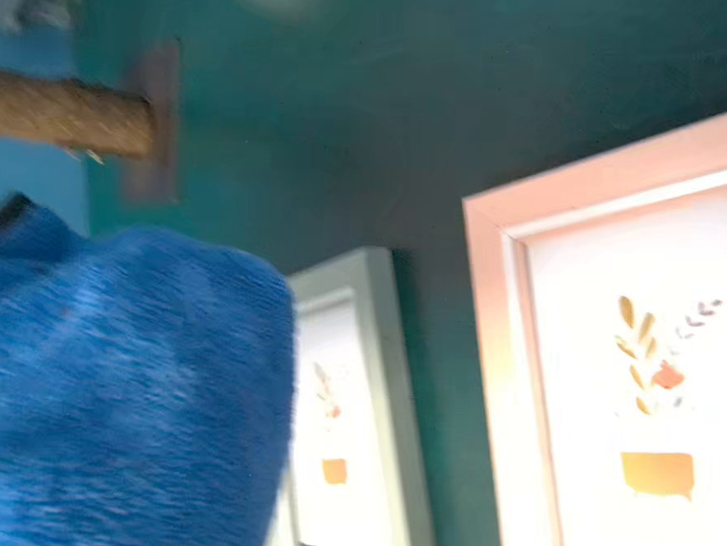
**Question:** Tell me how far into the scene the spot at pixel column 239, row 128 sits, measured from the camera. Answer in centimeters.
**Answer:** approx. 46.3 cm

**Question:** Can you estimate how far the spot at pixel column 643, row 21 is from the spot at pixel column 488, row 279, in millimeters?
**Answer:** approx. 121 mm

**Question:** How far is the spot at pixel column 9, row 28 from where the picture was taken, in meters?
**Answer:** approx. 0.793 m

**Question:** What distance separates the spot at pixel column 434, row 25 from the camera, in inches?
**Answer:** approx. 12.2 in

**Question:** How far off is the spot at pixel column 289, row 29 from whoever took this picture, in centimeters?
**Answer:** approx. 41.4 cm

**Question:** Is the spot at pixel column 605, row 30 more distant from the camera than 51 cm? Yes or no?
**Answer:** no

